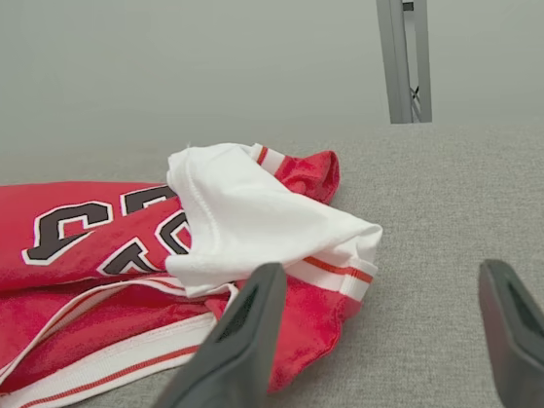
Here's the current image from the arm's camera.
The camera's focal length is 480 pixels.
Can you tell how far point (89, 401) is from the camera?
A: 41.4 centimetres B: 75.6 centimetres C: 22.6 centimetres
C: 22.6 centimetres
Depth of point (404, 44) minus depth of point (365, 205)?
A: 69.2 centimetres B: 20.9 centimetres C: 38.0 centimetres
C: 38.0 centimetres
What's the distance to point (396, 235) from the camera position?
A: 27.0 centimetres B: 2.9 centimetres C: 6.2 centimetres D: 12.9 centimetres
A: 27.0 centimetres
